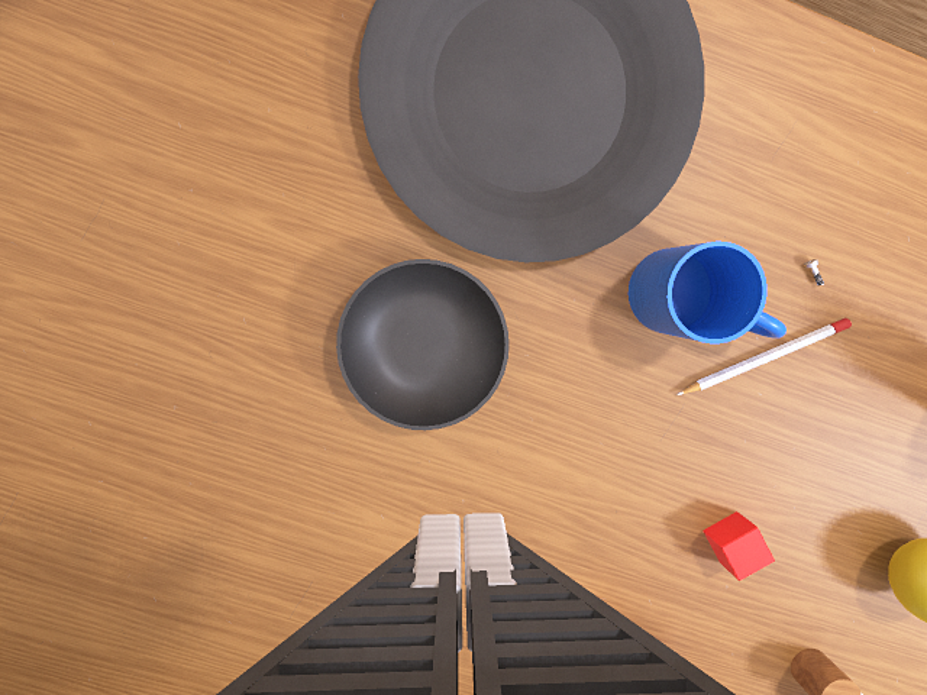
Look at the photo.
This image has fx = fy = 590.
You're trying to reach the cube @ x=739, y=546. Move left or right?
From what I can see, right.
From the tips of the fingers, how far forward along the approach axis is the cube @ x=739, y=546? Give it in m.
Roughly 0.302 meters.
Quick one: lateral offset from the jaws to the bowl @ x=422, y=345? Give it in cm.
Looks like 2.7 centimeters left.
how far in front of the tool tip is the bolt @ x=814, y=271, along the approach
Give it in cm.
Something like 33.1 centimeters.
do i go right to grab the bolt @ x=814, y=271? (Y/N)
Y.
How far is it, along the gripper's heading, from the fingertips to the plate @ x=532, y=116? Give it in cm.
About 32.5 centimeters along the axis.
